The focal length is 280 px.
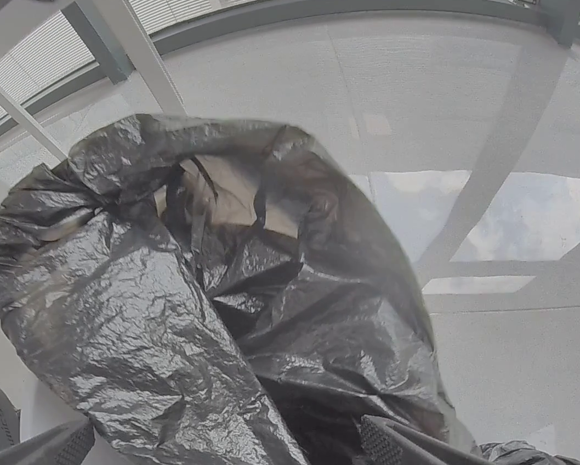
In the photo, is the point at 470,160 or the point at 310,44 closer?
the point at 470,160

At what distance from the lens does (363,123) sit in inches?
20.59

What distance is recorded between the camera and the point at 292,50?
0.699 m

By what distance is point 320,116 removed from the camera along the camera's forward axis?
54.8cm

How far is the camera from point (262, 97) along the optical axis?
1.991ft

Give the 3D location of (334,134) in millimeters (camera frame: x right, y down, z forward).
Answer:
(82, -176, 517)

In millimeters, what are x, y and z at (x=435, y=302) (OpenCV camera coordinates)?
(186, 81, 343)

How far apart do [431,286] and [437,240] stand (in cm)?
6.9

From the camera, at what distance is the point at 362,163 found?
47.3 centimetres

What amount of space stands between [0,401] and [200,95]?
0.717m

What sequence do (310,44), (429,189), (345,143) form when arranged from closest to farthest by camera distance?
(429,189), (345,143), (310,44)

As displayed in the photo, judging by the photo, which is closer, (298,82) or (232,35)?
(298,82)

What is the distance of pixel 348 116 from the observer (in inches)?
21.18

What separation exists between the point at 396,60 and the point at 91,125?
83.6 centimetres

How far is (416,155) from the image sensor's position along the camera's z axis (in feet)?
1.539

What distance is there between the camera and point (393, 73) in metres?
0.597

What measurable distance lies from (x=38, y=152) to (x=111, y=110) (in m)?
0.328

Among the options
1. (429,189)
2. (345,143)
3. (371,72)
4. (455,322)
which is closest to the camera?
(455,322)

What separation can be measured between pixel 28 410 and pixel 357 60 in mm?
803

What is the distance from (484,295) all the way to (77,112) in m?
1.169

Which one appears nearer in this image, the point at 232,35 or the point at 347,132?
the point at 347,132

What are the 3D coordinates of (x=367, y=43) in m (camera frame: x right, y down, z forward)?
(0.213, -0.480, 0.677)

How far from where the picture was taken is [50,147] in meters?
0.544
